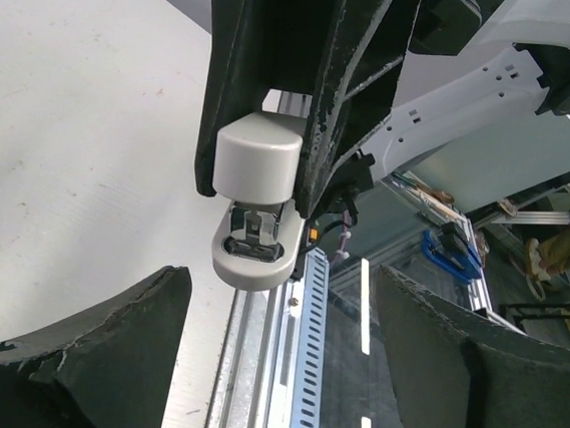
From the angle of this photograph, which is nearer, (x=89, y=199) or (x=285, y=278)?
(x=285, y=278)

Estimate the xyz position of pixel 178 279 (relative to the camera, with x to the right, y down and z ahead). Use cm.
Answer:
(-3.7, 2.3, 13.7)

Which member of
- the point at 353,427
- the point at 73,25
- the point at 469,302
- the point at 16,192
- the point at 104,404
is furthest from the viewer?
the point at 469,302

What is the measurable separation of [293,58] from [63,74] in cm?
36.4

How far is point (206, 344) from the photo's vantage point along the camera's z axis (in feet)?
1.216

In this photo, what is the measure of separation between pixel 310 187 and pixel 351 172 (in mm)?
337

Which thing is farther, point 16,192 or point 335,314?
point 335,314

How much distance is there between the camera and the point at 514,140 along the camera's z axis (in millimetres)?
790

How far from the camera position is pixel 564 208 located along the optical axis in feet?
9.713

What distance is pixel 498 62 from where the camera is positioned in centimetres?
41.4

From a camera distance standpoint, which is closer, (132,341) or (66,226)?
(132,341)

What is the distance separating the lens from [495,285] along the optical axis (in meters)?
2.807

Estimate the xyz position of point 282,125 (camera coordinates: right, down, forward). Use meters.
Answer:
(-0.001, -0.026, 0.117)

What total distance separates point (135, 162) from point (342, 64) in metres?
0.362

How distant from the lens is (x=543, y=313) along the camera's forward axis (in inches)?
114.61

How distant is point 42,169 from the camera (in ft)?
1.162

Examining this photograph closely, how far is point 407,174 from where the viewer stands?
2.907 feet

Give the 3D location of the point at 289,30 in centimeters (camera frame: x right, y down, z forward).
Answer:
(0.1, -7.2, 15.6)

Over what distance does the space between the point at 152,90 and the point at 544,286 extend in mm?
3584

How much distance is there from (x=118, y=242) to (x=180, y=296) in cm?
25.6

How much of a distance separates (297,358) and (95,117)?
0.342m

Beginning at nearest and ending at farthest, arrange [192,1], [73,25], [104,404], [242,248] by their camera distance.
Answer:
[104,404] → [242,248] → [73,25] → [192,1]

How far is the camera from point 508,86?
40.3 cm
